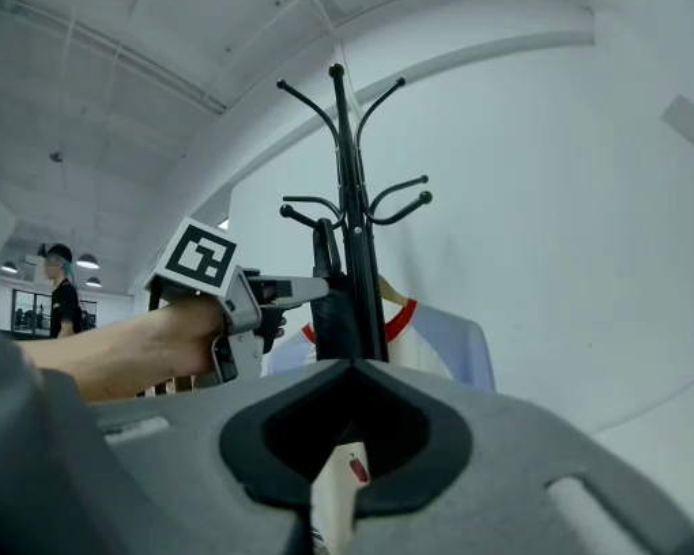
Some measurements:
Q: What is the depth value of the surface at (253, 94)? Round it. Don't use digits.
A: five feet
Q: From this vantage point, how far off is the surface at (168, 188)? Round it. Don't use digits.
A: nine feet
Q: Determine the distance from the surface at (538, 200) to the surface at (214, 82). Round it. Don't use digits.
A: ten feet
